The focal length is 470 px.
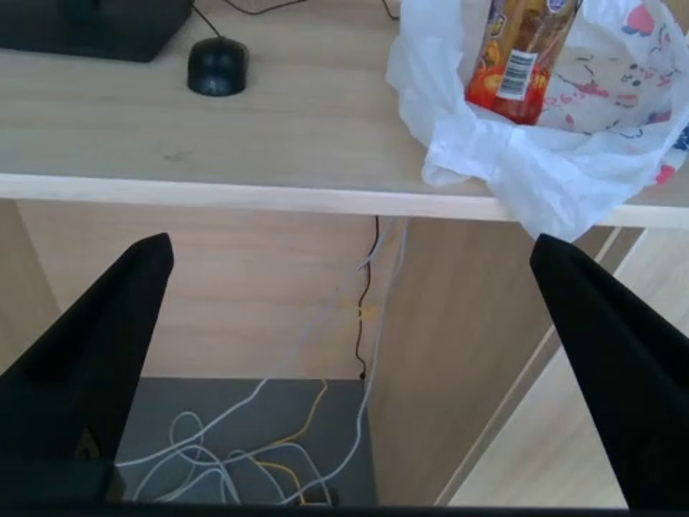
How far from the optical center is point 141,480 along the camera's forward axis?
41.83 inches

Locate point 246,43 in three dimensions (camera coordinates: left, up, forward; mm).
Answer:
(107, 233, 511)

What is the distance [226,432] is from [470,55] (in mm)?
1049

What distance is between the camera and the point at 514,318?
1.764ft

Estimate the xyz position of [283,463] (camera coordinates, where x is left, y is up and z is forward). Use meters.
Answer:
(0.147, -0.494, 1.124)

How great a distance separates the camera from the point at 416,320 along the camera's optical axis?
0.86 m

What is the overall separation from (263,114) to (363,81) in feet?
0.41

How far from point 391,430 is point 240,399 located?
421mm

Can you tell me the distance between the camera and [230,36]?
52.2cm

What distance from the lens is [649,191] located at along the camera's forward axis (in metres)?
0.37

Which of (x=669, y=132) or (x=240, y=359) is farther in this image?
(x=240, y=359)

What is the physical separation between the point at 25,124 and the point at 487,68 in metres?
0.35

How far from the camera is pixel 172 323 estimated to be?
3.599ft

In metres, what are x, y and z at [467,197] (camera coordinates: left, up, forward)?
(-0.084, 0.041, 0.329)

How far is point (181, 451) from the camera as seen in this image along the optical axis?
43.94 inches

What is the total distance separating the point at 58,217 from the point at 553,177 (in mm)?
880

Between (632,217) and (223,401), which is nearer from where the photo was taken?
(632,217)

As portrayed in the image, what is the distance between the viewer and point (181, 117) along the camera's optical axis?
1.222 ft

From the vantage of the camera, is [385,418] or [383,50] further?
[385,418]

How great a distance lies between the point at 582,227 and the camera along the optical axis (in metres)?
0.30

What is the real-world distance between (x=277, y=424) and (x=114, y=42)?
0.97 metres

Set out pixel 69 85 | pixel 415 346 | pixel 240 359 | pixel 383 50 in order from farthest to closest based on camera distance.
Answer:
pixel 240 359 > pixel 415 346 > pixel 383 50 > pixel 69 85

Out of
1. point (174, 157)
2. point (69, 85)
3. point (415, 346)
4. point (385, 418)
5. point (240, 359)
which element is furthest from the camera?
point (240, 359)
